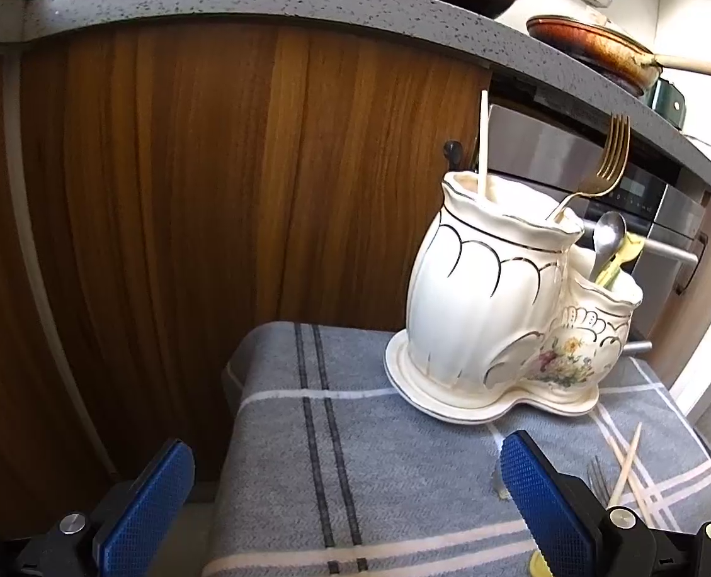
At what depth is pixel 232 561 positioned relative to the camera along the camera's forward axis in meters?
0.15

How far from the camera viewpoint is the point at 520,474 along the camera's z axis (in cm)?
9.2

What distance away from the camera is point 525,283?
185 millimetres

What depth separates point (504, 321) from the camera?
0.19 metres

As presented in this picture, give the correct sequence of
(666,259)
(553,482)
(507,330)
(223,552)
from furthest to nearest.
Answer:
(666,259)
(507,330)
(223,552)
(553,482)

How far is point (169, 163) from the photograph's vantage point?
315 mm

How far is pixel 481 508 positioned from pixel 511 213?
167mm

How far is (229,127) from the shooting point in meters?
0.31

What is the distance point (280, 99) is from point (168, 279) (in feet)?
0.70

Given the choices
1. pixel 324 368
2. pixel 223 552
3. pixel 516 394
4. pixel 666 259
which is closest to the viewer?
pixel 223 552

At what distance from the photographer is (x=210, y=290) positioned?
0.39 metres

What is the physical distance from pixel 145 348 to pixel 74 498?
23.6 centimetres

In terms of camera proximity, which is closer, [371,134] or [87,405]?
[371,134]

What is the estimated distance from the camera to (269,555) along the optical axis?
0.15m

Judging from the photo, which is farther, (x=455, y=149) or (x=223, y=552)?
(x=455, y=149)

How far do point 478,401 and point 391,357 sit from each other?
69 millimetres

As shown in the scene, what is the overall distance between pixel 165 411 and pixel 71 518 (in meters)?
0.46

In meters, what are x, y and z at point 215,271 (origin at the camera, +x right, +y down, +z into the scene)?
(-0.145, -0.020, 0.385)

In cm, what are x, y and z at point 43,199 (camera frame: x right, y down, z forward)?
(-30.6, -9.9, 28.6)

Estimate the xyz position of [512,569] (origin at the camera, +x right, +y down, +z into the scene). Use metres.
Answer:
(0.089, 0.151, 0.158)

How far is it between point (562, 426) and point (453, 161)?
26.5 cm

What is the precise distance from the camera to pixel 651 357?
29.92 inches

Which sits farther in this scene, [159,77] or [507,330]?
[159,77]
